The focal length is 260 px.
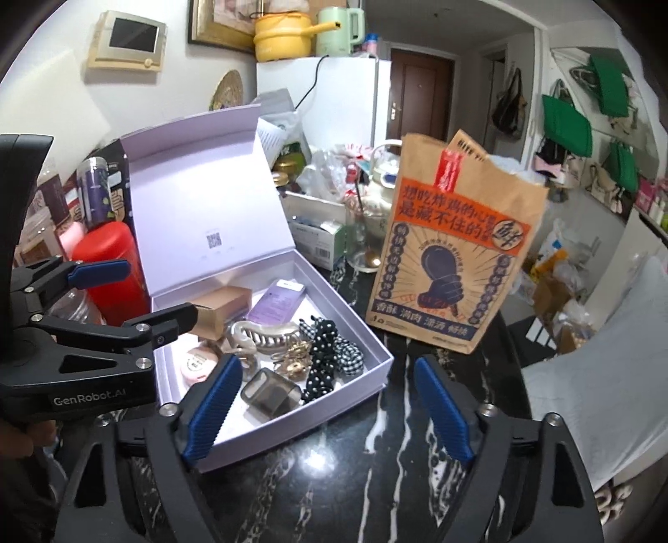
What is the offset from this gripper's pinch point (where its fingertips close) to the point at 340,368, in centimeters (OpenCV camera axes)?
(1.1, 5.1, 13.3)

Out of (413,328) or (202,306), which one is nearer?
(202,306)

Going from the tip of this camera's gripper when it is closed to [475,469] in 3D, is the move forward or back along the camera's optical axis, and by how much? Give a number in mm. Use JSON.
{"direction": "back", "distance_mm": 81}

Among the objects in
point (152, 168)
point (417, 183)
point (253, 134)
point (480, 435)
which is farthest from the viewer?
point (253, 134)

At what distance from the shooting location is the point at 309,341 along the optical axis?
11.14 inches

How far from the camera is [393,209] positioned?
0.774 feet

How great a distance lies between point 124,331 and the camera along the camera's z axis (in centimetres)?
8.9

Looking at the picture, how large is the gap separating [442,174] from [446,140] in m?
3.72

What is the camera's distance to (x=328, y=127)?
83.5 centimetres

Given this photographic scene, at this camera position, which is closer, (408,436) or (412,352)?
(408,436)

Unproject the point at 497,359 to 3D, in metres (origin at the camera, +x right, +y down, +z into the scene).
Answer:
(0.237, 0.104, 0.294)

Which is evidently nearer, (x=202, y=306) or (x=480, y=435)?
(x=480, y=435)

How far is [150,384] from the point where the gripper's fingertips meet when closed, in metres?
0.09

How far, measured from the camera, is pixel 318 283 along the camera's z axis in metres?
0.34

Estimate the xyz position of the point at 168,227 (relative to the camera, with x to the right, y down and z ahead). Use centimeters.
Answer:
(-22.5, -8.1, 30.2)

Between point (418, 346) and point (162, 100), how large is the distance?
2.616 feet

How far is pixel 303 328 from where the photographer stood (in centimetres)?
29.9

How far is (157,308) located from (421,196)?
0.34 metres

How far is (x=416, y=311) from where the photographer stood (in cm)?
29.6

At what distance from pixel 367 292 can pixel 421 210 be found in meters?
0.19

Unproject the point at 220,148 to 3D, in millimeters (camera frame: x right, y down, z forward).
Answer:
(-171, -216, 340)

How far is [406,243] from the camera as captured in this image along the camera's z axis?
0.25m

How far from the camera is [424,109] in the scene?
110.55 inches

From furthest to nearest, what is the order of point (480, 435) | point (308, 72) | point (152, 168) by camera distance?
point (308, 72) → point (152, 168) → point (480, 435)

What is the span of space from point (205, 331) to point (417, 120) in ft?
12.57

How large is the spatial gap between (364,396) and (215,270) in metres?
0.25

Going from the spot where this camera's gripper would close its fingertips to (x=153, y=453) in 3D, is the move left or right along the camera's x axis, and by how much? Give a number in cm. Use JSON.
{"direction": "left", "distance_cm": 5.2}
